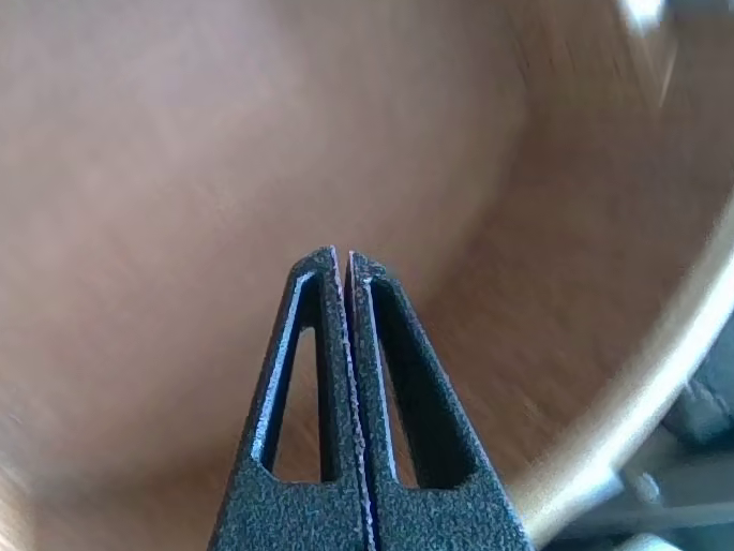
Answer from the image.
range to the spot at pixel (30,549) (centimetres)	23
estimated depth of the spot at pixel (73,421) (centimetres)	24
distance from camera to the spot at pixel (438,239) (centimetres)	30
